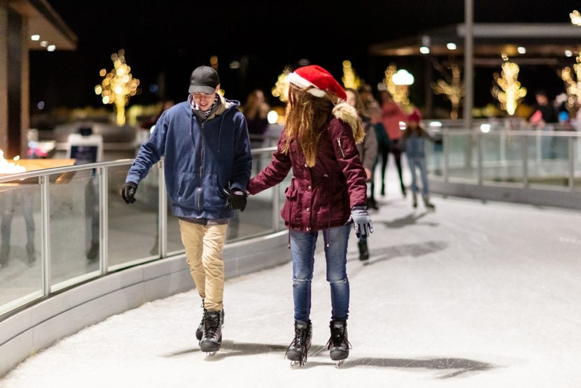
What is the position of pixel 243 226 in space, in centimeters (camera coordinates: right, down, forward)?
(-47, 32, 917)

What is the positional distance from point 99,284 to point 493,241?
5.69m

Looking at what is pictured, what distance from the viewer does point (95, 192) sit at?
6.82m

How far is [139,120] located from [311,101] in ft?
148

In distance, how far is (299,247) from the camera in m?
5.54

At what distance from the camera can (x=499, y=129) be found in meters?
25.5

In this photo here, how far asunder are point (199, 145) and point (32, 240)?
4.02 feet

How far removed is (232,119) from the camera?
19.3ft

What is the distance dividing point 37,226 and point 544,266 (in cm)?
526

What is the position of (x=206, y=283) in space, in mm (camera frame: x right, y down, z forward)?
(-541, 575, 5953)

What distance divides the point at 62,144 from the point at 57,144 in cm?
74

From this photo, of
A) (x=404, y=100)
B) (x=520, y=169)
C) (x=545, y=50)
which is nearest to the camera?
(x=520, y=169)

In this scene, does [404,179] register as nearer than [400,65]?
Yes

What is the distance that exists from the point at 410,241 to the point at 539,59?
2765 centimetres

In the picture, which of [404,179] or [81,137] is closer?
[81,137]

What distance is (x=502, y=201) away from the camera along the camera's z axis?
16016 millimetres

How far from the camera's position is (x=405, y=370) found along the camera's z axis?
17.6ft

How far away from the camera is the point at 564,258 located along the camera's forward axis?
31.6 feet

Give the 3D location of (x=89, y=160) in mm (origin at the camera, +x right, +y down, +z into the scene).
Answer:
(-2560, -426, 11805)

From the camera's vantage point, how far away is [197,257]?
611 centimetres

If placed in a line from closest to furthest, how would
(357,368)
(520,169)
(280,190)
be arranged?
(357,368) → (280,190) → (520,169)

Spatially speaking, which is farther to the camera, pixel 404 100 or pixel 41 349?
pixel 404 100

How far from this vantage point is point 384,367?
546cm
